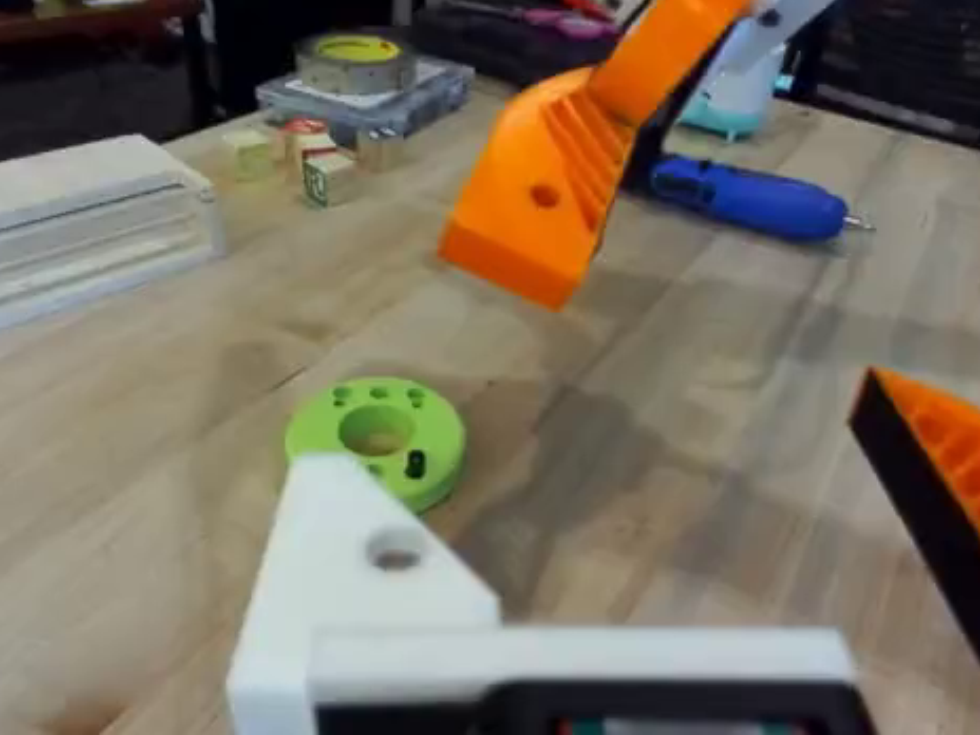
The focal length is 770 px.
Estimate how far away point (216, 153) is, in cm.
67.0
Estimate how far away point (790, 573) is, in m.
0.356
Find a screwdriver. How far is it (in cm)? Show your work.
Pixel: (774, 205)
Endpoints: (650, 174), (872, 229)
Span in the image = √((872 - 650)² + (229 - 174)²) = 229 px
Actual span ≈ 19.6 cm
Distance from the camera = focal length × actual span / span in the image = 770 × 19.6 / 229 = 65.9 cm
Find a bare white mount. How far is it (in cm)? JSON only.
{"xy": [1, 241], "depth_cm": 45.3}
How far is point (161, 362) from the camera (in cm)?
44.0
